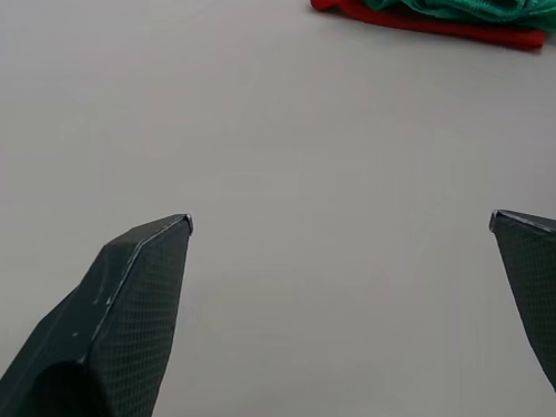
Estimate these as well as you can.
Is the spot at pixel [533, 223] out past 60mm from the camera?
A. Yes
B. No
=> A.
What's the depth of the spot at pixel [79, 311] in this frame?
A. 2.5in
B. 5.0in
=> A.
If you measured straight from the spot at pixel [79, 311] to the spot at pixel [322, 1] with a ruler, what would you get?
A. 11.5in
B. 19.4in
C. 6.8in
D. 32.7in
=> B.
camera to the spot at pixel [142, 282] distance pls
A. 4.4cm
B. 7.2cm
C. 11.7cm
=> B.
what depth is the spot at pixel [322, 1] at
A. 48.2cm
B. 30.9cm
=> A.
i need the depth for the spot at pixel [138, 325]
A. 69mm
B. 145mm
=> A.
